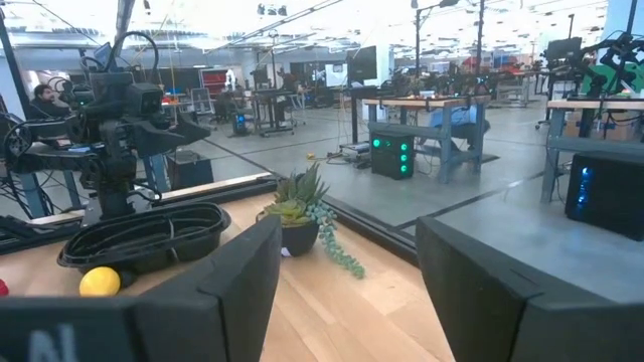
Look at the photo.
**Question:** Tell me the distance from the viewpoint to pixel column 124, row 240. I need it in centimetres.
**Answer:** 54.6 cm

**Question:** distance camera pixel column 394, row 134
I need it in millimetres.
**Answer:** 3240 mm

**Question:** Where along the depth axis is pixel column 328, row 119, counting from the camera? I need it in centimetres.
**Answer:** 488.7 cm

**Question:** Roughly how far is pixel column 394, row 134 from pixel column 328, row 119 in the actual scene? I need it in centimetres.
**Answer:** 181.7 cm

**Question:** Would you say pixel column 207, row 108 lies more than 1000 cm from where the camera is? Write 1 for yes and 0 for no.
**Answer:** 0

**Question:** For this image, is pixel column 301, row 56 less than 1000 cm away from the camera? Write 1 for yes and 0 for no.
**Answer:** 1

